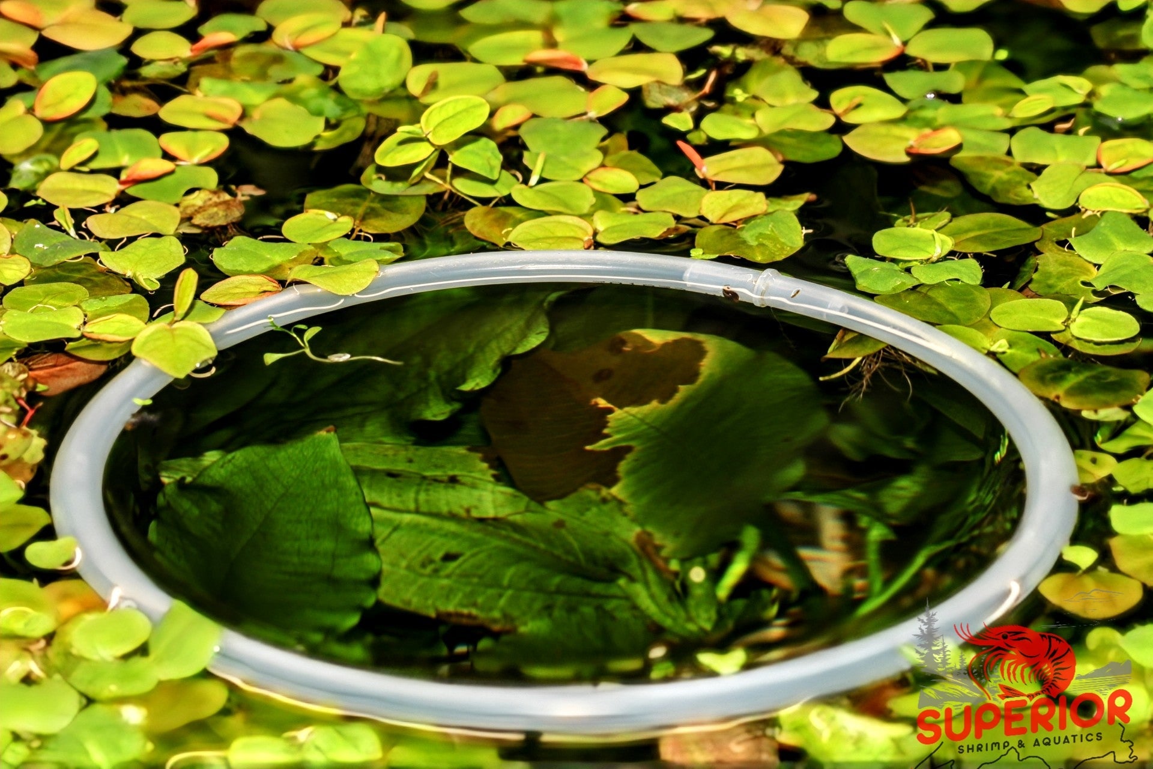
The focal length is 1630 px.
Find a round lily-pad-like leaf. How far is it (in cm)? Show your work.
Location: (369, 208)
Edges: (305, 197), (420, 215)
Apparent size = sqrt((420 - 305)^2 + (215 - 197)^2) = 116 px
Real size: about 1.6 cm
Depth = focal length * real size / apparent size = 1630 * 1.6 / 116 = 22.5 cm
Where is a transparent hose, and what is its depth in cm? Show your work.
Location: (591, 701)
Edges: (57, 528), (1075, 500)
Apparent size = sqrt((1075 - 57)^2 + (528 - 500)^2) = 1018 px
Real size: about 10.9 cm
Depth = focal length * real size / apparent size = 1630 * 10.9 / 1018 = 17.5 cm
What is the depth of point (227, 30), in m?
0.269
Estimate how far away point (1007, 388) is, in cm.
19.4
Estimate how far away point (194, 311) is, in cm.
20.8
